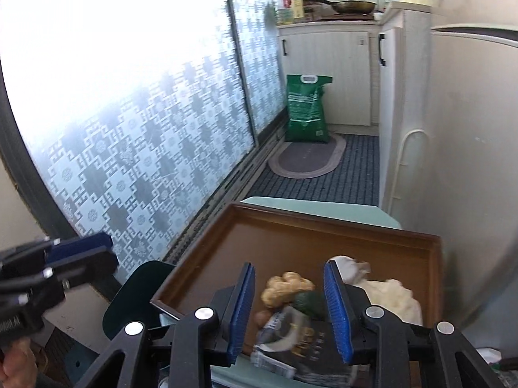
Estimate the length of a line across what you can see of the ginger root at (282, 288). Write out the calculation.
Physical size ~ 4.4 cm
Endpoints: (261, 299), (303, 278)
Size in pixels = sqrt((303 - 261)**2 + (299 - 278)**2) = 47 px
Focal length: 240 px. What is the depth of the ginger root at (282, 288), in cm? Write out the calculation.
Depth = focal length * physical size / size in pixels = 240 * 4.4 / 47 = 22.5 cm
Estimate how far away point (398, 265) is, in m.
0.235
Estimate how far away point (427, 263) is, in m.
0.229
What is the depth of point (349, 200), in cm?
98.5
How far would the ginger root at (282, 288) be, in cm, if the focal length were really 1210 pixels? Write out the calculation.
Depth = focal length * physical size / size in pixels = 1210 * 4.4 / 47 = 113.3 cm
